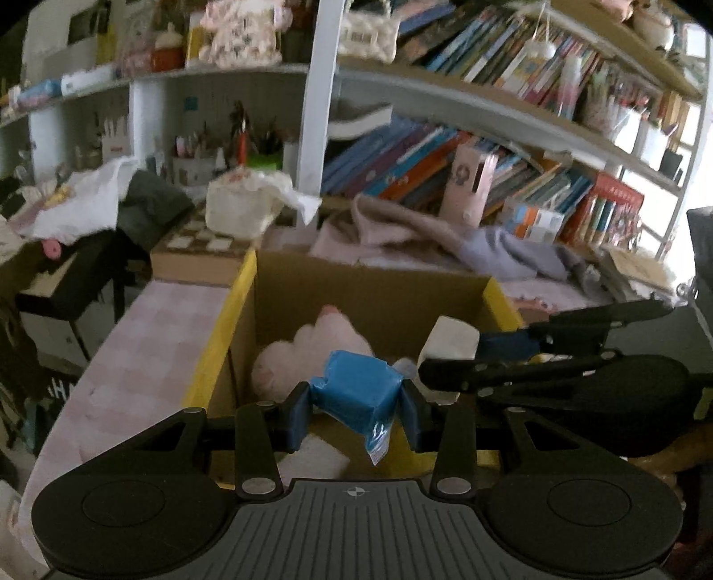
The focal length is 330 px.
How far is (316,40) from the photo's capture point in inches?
16.01

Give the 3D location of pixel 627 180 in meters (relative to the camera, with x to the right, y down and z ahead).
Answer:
(0.893, -0.422, 0.766)

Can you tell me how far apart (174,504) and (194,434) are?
29 millimetres

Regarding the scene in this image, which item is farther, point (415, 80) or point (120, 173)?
point (415, 80)

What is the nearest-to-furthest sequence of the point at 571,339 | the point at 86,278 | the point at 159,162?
the point at 571,339 < the point at 86,278 < the point at 159,162

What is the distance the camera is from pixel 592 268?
66.3cm

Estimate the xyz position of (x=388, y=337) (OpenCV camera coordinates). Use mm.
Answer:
(32, 30, 350)

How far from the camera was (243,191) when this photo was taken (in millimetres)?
405

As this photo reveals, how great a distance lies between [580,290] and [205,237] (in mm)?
730

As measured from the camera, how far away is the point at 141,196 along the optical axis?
483 millimetres

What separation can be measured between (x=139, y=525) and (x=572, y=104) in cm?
81.6

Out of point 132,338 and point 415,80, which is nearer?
point 132,338

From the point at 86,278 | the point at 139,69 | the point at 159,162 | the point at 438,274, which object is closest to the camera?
the point at 438,274

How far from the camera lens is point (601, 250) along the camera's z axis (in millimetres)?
643

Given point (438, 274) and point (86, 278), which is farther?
point (86, 278)

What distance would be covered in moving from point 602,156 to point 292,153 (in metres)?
0.89

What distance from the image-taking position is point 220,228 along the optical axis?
435 mm

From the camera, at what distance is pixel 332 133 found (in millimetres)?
545

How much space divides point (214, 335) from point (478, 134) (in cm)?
65.0

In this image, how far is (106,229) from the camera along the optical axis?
43.7 centimetres

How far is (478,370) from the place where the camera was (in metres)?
0.15

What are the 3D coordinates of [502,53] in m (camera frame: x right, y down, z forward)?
(0.292, -0.515, 0.476)

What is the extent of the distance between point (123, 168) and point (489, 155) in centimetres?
67.3
